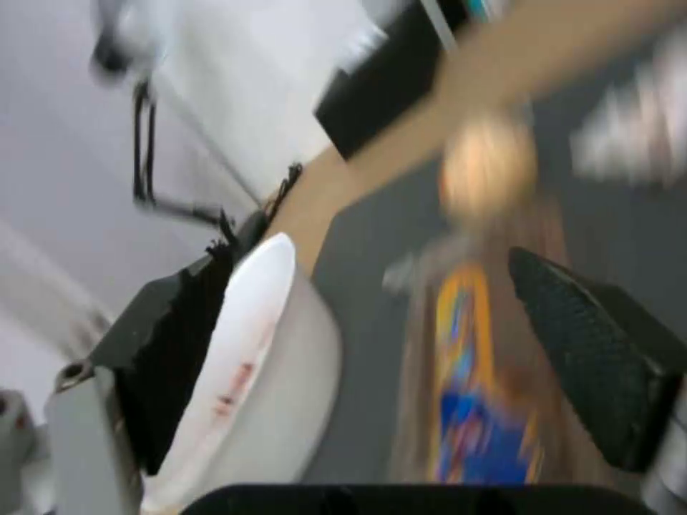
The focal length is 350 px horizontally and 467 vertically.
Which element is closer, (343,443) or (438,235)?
(343,443)

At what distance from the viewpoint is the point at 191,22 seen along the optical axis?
776mm

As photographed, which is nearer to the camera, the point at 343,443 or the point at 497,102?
the point at 343,443

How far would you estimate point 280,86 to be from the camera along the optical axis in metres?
0.79

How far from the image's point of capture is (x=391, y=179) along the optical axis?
20.10 inches

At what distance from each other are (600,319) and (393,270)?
0.29 metres

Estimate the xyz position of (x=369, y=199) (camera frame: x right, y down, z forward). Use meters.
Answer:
(0.034, -0.063, 0.521)

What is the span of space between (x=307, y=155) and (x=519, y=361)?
72.1 cm

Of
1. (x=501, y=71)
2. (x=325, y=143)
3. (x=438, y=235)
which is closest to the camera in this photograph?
(x=438, y=235)

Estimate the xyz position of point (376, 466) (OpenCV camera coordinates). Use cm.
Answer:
(2.2, 12.0, 26.1)

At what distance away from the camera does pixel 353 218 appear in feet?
1.72

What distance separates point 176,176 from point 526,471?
104.6cm

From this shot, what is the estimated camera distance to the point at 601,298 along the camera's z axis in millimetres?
89

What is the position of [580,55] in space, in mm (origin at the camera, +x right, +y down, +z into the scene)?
(247, -159, 367)

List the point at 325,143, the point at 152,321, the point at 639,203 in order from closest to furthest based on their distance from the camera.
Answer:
the point at 152,321, the point at 639,203, the point at 325,143

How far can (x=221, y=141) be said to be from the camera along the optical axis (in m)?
0.95

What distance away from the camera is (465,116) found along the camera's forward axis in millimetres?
466

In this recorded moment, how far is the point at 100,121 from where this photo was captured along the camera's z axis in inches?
38.99

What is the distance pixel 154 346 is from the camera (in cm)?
8.3

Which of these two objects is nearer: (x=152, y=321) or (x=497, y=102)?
(x=152, y=321)

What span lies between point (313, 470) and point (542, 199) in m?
0.26

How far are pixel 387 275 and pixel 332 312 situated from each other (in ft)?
0.26

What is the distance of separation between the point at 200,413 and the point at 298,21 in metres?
0.57
